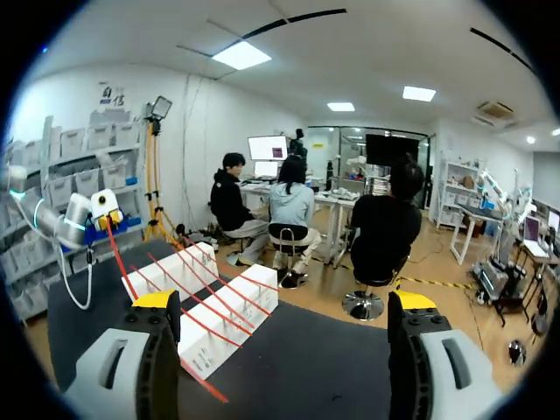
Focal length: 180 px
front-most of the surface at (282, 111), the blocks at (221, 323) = blocks at (221, 323)
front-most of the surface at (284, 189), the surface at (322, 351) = surface at (322, 351)
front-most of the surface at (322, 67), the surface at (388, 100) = surface at (322, 67)
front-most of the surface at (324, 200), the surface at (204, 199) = surface at (324, 200)
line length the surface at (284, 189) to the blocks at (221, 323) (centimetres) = 128
